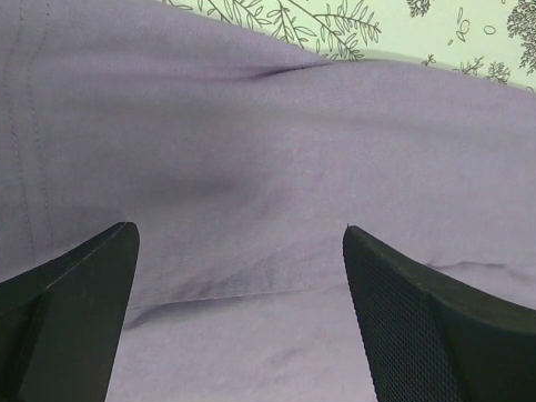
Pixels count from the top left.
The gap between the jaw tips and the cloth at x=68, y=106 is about 7 cm.
